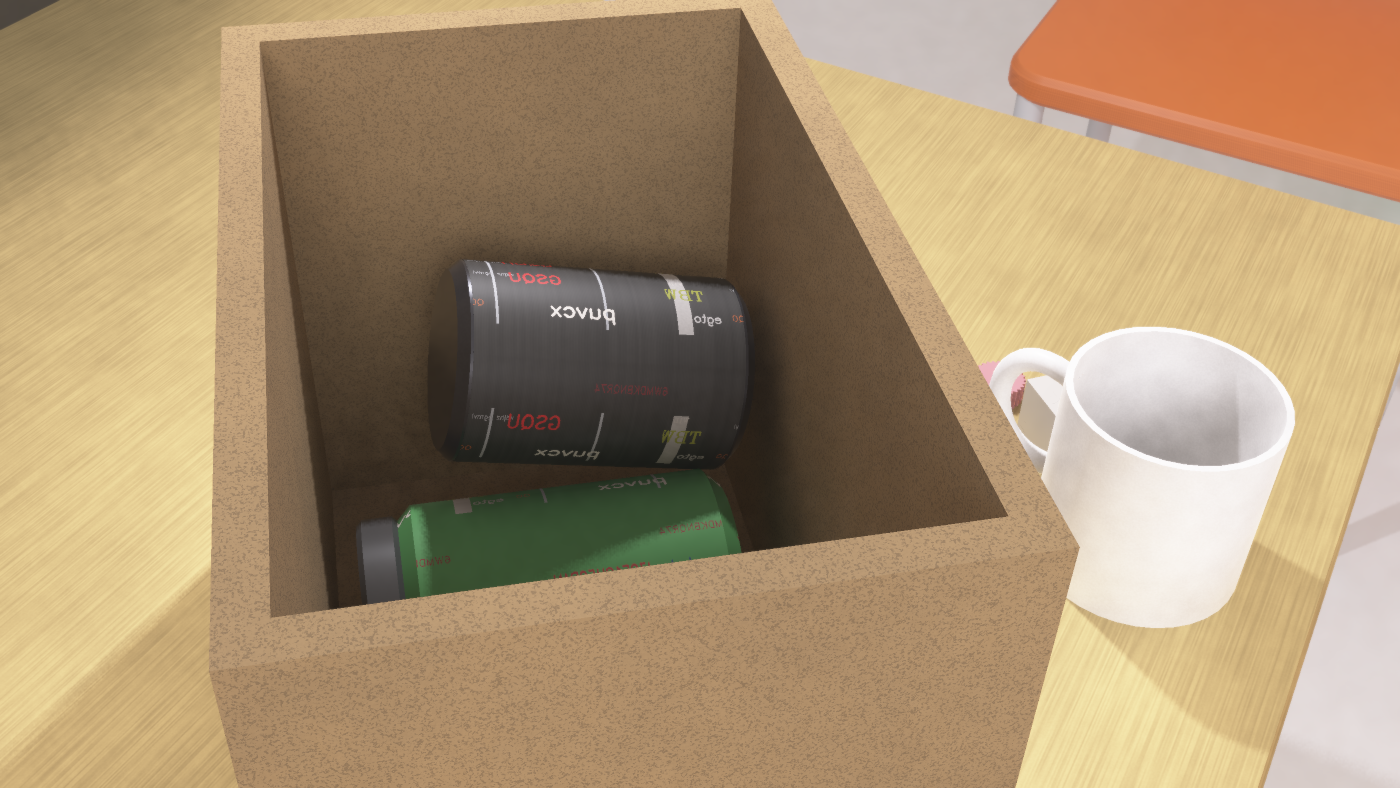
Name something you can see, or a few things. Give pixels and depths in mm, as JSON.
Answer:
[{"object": "mug", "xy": [1146, 505], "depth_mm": 609}]

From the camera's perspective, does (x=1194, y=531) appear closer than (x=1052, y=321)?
Yes

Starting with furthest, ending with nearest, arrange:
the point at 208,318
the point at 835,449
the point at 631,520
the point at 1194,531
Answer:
the point at 208,318
the point at 1194,531
the point at 631,520
the point at 835,449

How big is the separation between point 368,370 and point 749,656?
0.326 metres

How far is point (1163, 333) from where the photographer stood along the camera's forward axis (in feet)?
2.164

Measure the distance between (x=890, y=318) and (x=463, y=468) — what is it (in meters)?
0.299

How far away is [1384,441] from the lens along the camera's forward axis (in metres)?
1.783

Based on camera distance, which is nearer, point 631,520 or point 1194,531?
point 631,520

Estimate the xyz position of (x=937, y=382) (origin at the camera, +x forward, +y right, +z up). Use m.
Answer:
(0.419, 0.063, 0.003)

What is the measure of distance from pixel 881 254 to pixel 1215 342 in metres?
0.250

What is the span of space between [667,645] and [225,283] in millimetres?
173

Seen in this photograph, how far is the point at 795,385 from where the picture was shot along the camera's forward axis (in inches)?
22.40

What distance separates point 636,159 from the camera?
616mm

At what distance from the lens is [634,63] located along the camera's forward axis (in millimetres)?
589

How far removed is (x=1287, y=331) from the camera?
2.654 feet

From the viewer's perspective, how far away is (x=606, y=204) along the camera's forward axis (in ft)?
2.056

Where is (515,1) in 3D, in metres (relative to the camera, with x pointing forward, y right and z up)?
(1.066, -0.125, 0.266)

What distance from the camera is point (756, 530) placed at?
0.662m
